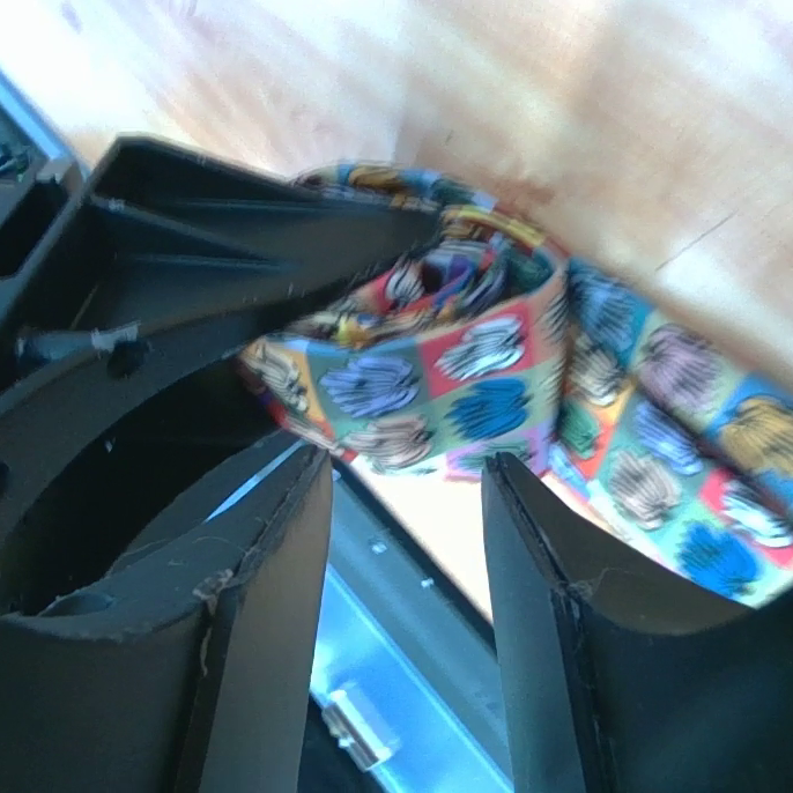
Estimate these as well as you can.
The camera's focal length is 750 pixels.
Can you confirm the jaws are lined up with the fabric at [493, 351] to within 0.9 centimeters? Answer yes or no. No.
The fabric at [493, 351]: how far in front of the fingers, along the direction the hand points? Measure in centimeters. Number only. 2.2
